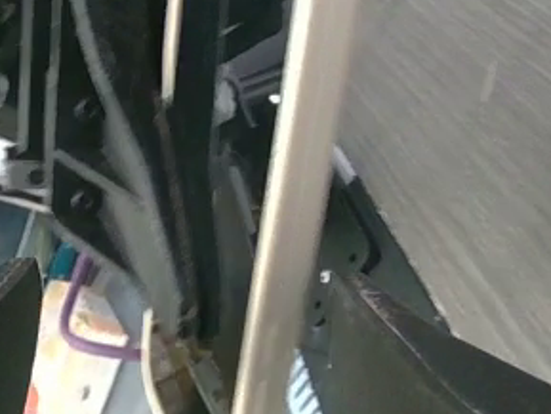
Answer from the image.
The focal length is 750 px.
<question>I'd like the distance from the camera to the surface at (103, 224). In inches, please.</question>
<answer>Around 8.8 in.</answer>
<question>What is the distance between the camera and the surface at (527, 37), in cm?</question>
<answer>Around 40.0 cm.</answer>
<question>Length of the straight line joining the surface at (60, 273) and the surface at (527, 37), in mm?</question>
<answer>Around 653 mm.</answer>
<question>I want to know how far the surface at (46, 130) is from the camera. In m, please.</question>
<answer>Around 0.227 m.</answer>
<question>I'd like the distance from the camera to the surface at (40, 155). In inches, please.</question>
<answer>Around 9.3 in.</answer>
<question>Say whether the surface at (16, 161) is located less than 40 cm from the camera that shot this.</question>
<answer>Yes.</answer>
